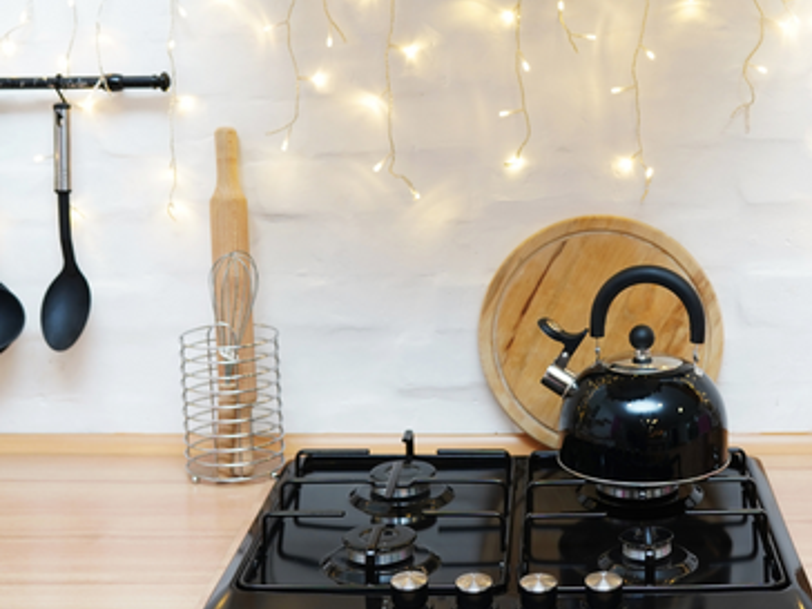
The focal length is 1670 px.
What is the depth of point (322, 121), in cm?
202.1
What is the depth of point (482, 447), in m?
2.03
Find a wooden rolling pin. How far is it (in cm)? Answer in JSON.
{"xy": [228, 244], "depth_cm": 199.6}
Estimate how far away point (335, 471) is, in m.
1.98
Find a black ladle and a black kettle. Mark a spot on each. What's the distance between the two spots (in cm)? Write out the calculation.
Black ladle: pixel (70, 277), depth: about 201.4 cm
Black kettle: pixel (639, 400), depth: about 177.1 cm
Difference across the image: about 68.2 cm
Depth difference = 201.4 - 177.1 = 24.3 cm
Distance = sqrt(difference across the image^2 + depth difference^2) = sqrt(68.2^2 + 24.3^2) = 72.4 cm
